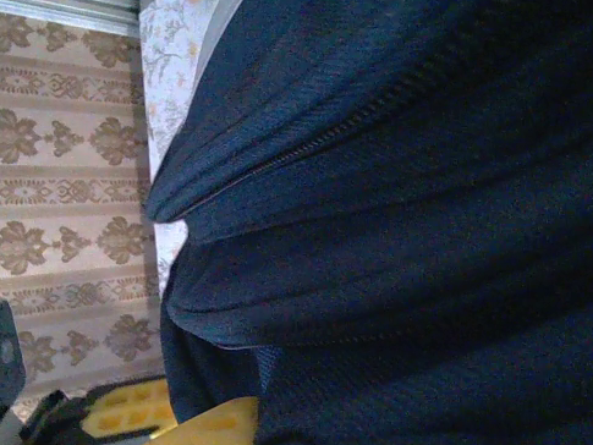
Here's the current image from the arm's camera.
Distance of the spot at column 506, row 253 relative to the spot at column 4, row 83 in centimetres? A rough figure will do. Number only.
67
Say the depth of the spot at column 4, row 83. (Unit: centimetres) A rough figure will do. Number only.
58
Is the spot at column 313, row 443 farther from the camera than the spot at column 109, row 411?
No
Estimate how far from the lens the spot at column 506, row 253 is. (Unit: centimetres) A rough figure will do. Number only.
7
Pick the farther one: the spot at column 102, row 405 or the spot at column 410, row 186.
spot at column 102, row 405
